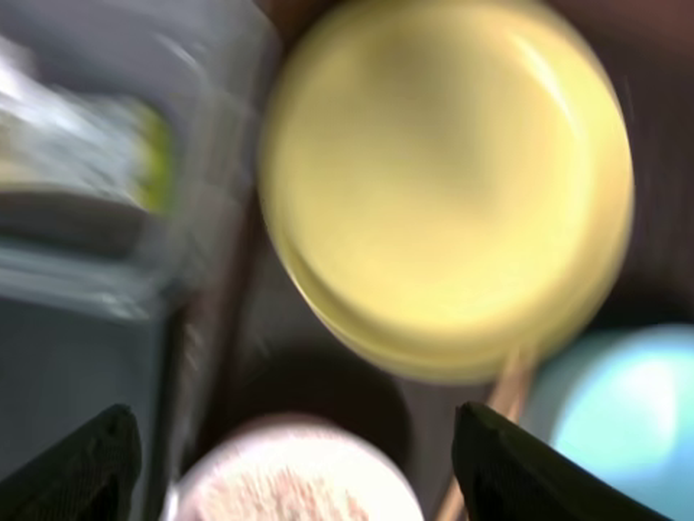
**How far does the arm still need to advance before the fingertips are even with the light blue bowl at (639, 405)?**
12.5 cm

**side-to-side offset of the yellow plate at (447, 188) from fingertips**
Right by 8.2 cm

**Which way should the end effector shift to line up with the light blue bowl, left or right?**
Right

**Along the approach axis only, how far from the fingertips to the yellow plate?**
16.5 cm

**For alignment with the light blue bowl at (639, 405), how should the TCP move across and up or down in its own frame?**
Right by 19.3 cm, down by 11.2 cm

